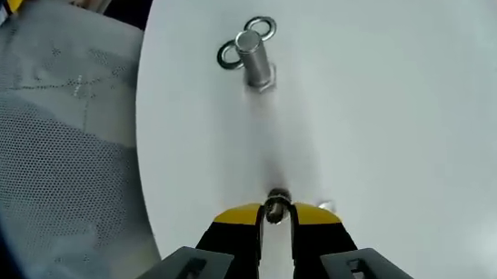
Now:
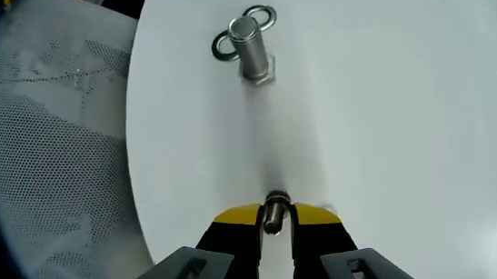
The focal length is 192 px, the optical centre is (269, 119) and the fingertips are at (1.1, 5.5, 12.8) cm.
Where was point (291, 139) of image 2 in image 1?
[291, 139]
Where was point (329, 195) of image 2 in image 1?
[329, 195]
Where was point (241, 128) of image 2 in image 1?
[245, 131]
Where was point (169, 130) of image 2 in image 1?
[178, 134]
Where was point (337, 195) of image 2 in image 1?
[336, 195]
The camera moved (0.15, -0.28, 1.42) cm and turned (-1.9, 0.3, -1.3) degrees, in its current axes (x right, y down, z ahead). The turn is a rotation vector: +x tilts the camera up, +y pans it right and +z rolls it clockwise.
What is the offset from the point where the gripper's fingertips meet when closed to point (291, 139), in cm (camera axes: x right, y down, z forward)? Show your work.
Same point in image 1: (291, 139)
Lens distortion: small
Corrected for the turn = (291, 139) rotated by (1.9, -0.3, 1.3) degrees = (290, 133)
Parallax in y = 133 − 139 = -6 px, too small to triangulate
Estimated depth ≈ 14.7 cm
Right of the camera = (x − centre x) × depth / focal length = (291 − 269) × 14.7 / 192 = 1.7 cm
Down from the camera = (y − centre y) × depth / focal length = (139 − 119) × 14.7 / 192 = 1.5 cm
From the fingertips = (right, down, depth) − fingertips = (1.7, 1.5, 14.7) − (1.1, 5.5, 12.8) = (0.6, -4.0, 1.9) cm
Between the fingers? no
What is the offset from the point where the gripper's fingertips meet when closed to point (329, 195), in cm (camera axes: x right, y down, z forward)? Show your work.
Same point in image 1: (329, 195)
Lens distortion: too large to triangulate
Estimated depth ≈ 13.7 cm
Right of the camera ≈ 4.7 cm
Down from the camera ≈ 5.9 cm
From the fingertips = (right, down, depth) − fingertips = (4.7, 5.9, 13.7) − (1.1, 5.5, 12.8) = (3.6, 0.4, 0.9) cm
Between the fingers? maybe
